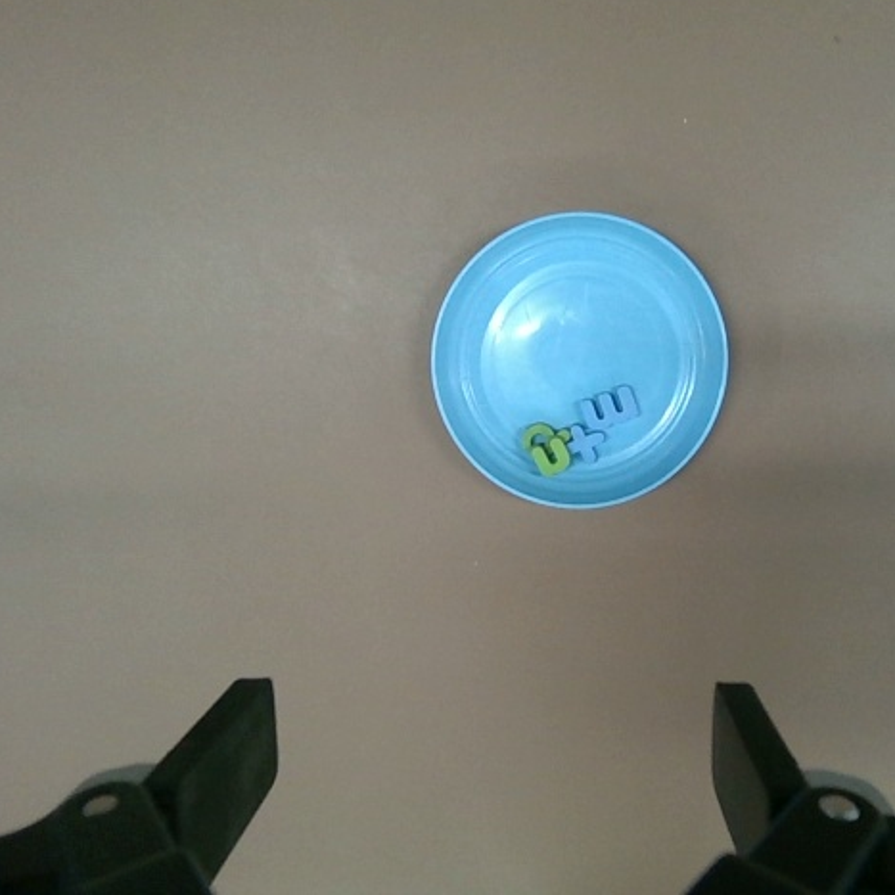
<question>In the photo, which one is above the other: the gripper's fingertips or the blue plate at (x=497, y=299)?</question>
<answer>The blue plate at (x=497, y=299).</answer>
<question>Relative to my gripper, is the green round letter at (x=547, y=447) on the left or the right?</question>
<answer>Right.</answer>
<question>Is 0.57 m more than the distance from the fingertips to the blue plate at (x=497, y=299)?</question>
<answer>Yes.</answer>
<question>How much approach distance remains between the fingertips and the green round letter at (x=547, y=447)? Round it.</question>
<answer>37 cm.</answer>
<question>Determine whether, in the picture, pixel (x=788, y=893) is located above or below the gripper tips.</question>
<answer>Below.</answer>
